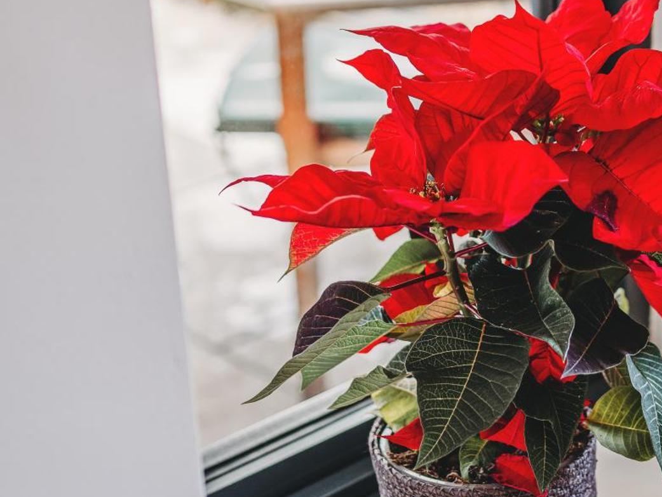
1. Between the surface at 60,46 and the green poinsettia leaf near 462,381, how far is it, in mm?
297 millimetres.
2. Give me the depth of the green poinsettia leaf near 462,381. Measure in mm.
955 millimetres.
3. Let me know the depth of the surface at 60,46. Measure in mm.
775 millimetres.
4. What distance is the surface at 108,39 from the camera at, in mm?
785 millimetres.
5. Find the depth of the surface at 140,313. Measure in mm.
816 millimetres.
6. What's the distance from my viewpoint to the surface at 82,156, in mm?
789 millimetres.
